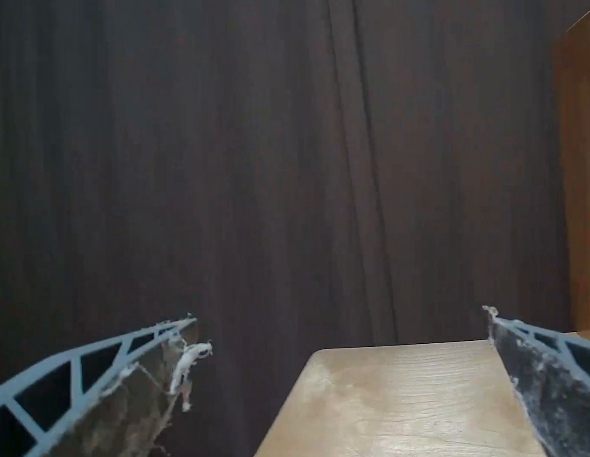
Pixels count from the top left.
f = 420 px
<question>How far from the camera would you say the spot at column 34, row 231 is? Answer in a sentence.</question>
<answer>I'd say 141.0 centimetres.</answer>
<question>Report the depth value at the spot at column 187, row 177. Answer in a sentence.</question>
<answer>Its depth is about 120.7 centimetres.</answer>
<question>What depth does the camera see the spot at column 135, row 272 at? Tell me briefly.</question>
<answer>About 131.2 centimetres.</answer>
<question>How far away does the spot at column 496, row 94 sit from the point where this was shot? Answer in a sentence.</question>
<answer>I'd estimate 95.8 centimetres.</answer>
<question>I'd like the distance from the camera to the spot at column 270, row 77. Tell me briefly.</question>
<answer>Somewhere near 109.9 centimetres.</answer>
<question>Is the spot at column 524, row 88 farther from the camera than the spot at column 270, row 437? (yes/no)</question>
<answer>Yes.</answer>
